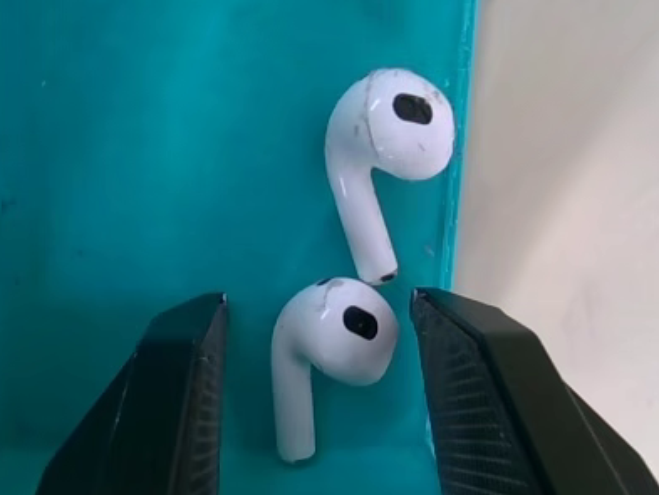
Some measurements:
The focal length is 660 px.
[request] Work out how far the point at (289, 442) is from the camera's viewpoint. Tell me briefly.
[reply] From the viewpoint of this photo, the point at (289, 442) is 4.2 in away.
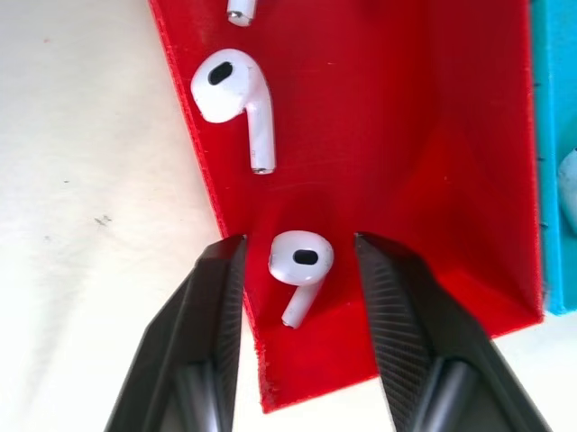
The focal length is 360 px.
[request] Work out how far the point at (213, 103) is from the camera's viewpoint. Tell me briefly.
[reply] From the viewpoint of this photo, the point at (213, 103) is 3.7 in away.
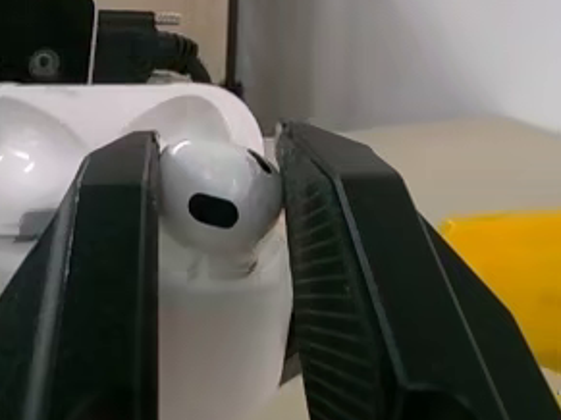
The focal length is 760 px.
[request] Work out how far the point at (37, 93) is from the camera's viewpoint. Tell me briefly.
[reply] From the viewpoint of this photo, the point at (37, 93) is 5.3 in away.
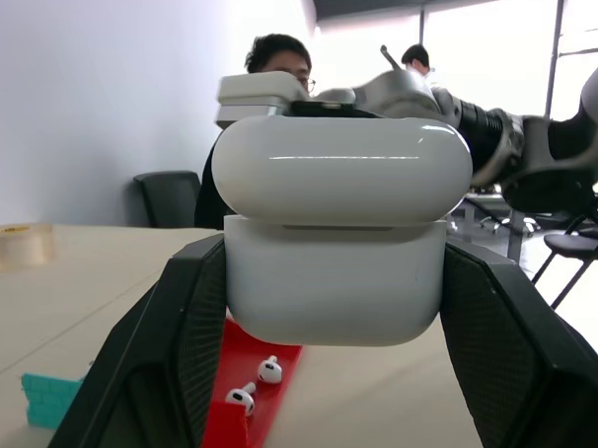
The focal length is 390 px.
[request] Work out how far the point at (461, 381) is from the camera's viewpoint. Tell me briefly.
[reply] From the viewpoint of this photo, the point at (461, 381) is 3.2 in away.
